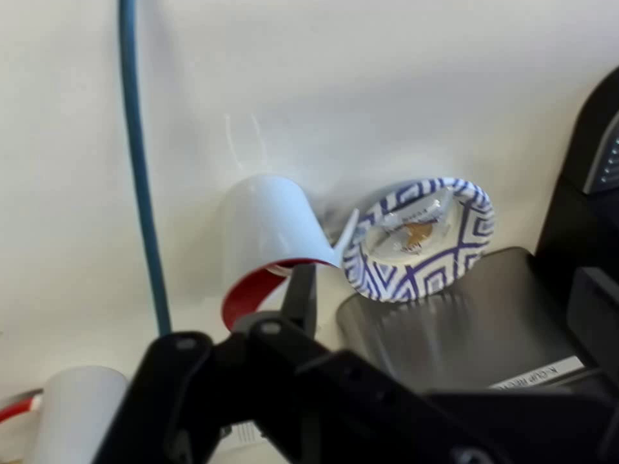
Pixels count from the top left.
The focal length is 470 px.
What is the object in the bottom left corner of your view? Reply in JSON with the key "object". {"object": "white mug with a red handle"}
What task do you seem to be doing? Picking up a mug
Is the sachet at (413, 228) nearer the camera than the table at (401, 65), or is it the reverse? The table
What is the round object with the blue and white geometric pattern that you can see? It is a patterned dish, like a small bowl or plate.
